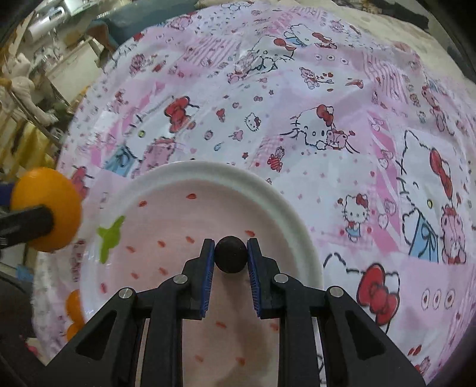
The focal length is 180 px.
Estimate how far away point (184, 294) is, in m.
0.072
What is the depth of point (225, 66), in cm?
23.7
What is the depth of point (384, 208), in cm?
11.0
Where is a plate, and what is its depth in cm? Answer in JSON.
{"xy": [156, 225], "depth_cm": 15.4}
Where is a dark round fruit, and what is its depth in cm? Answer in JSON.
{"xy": [230, 250], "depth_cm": 11.2}
